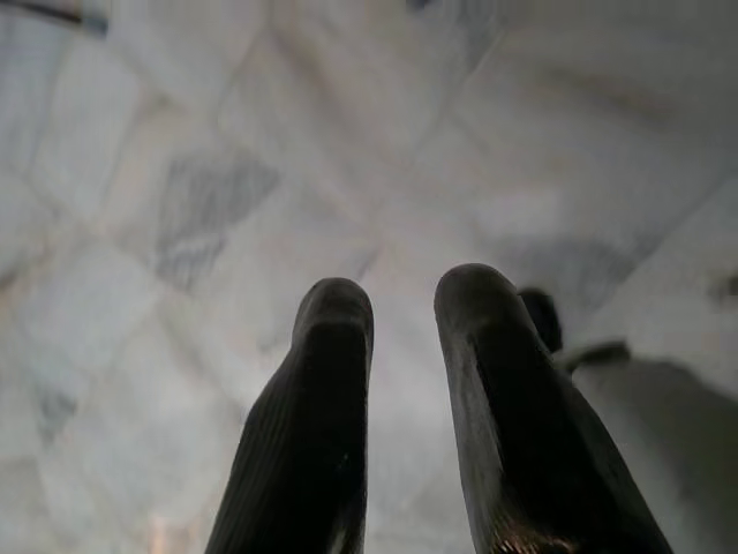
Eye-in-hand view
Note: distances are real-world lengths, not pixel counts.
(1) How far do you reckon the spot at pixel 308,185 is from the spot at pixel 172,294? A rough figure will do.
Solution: 30 cm
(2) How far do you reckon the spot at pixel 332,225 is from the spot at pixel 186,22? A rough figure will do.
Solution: 41 cm
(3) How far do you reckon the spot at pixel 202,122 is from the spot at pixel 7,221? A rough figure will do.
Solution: 44 cm
